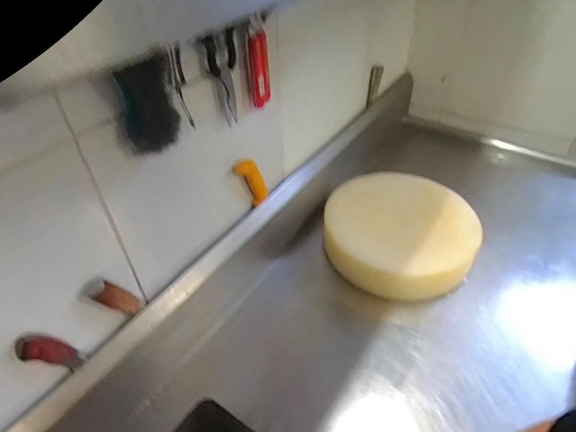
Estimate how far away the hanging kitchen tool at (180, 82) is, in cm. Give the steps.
Edges: (175, 45), (191, 126)
True size across the view ≈ 11.3 cm
Size in the image = √((191 − 175)² + (126 − 45)²) = 83 px
Focal length ≈ 380 px
Depth = focal length × true size ÷ size in the image = 380 × 11.3 ÷ 83 = 51.7 cm
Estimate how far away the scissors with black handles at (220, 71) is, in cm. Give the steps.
Edges: (225, 29), (235, 124)
True size across the view ≈ 14.7 cm
Size in the image = √((235 − 225)² + (124 − 29)²) = 96 px
Depth = focal length × true size ÷ size in the image = 380 × 14.7 ÷ 96 = 58.2 cm
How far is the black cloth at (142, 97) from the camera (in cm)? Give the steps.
Edges: (137, 62), (155, 152)
True size across the view ≈ 11.3 cm
Size in the image = √((155 − 137)² + (152 − 62)²) = 92 px
Depth = focal length × true size ÷ size in the image = 380 × 11.3 ÷ 92 = 46.7 cm
